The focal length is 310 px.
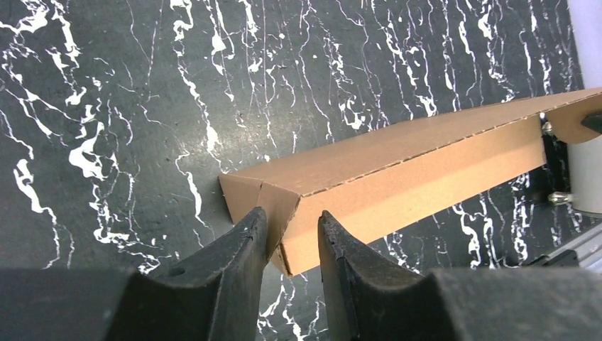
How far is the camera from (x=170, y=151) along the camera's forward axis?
13.08 inches

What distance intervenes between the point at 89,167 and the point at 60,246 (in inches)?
3.17

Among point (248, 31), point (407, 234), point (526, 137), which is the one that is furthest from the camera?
point (407, 234)

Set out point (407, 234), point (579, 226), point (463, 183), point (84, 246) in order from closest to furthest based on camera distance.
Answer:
point (463, 183) < point (84, 246) < point (407, 234) < point (579, 226)

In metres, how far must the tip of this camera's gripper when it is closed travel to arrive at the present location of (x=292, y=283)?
0.257

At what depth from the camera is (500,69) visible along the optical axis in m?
0.515

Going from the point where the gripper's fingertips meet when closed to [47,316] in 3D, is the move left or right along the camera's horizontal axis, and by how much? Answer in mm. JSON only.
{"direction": "left", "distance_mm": 23}

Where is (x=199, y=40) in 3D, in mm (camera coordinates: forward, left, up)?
(345, 109, 150)

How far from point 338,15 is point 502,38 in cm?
31.6

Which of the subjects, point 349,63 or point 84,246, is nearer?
point 84,246

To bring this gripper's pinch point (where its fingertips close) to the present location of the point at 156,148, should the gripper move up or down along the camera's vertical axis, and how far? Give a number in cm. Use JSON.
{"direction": "up", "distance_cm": 4.5}

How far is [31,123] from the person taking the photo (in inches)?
11.38

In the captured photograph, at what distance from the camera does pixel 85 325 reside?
3.0cm

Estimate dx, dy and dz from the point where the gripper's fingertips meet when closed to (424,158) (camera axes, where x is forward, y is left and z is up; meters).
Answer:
(0.066, -0.093, 0.028)

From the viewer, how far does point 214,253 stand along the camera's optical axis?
8.6 centimetres

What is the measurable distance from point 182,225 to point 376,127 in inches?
11.02

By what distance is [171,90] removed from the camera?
33.4 centimetres

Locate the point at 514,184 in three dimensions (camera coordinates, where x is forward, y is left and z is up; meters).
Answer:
(0.522, -0.376, -0.019)

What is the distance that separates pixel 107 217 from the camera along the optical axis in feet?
1.017

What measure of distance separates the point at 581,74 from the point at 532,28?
154 millimetres

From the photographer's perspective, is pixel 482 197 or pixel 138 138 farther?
pixel 482 197

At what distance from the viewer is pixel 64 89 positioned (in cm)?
29.9

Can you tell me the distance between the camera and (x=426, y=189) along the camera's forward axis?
0.220 m

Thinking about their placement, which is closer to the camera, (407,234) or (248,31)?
(248,31)

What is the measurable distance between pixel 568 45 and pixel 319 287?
2.160 feet

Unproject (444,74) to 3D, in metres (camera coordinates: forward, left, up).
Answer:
(0.471, -0.230, 0.153)

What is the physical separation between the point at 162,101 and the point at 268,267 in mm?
224
